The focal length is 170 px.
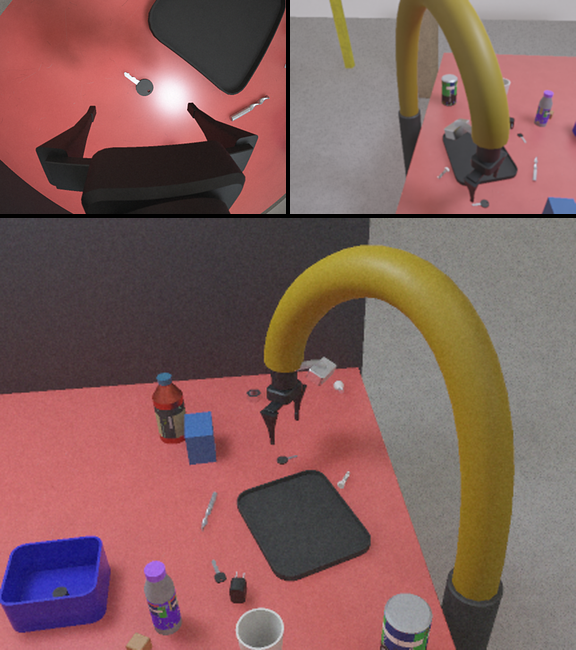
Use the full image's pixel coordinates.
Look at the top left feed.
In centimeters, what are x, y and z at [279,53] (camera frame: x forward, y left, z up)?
(23.3, -26.7, 9.2)

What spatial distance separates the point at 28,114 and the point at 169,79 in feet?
0.744

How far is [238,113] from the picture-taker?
0.855ft

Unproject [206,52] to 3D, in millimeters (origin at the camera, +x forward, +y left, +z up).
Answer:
(213, -92, 74)

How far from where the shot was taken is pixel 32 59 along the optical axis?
7.33 inches

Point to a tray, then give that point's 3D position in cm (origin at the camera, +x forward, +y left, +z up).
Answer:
(219, 13), at (19.1, -11.3, 12.7)

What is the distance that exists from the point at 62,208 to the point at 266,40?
22.37 inches

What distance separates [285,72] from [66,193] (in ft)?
1.764

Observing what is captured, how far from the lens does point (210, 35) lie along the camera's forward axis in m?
0.204

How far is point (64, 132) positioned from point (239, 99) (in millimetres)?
275

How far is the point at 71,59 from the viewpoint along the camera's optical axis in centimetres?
19.6

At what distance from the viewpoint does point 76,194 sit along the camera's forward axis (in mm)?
312

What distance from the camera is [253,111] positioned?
27.6 cm

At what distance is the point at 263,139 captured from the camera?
1.041 feet

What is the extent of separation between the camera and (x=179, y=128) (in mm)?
263

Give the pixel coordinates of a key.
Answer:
(141, 85)
